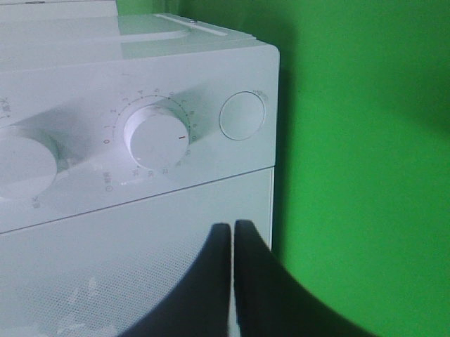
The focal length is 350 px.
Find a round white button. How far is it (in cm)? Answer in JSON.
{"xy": [241, 119], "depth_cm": 23.3}
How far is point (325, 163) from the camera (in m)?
0.224
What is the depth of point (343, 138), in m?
0.206
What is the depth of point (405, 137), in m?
0.167
